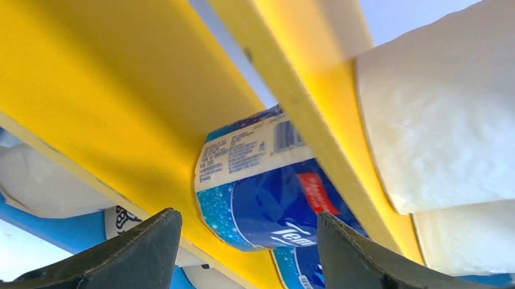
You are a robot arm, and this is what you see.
Lining my fingers up with the yellow board located at (107, 79) takes a sideways move of 91 mm to the left.
Right now, the plain white paper towel roll located at (464, 84) is 118 mm from the gripper tips.
In the gripper's forward direction, the gap from the tips to the yellow board located at (107, 79) measures 92 mm.
